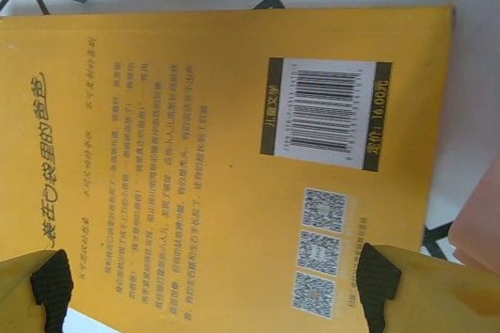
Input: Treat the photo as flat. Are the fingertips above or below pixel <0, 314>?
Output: Above
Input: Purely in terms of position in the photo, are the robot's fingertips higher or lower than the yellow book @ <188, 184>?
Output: Lower
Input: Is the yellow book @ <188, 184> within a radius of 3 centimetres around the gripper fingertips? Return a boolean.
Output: False
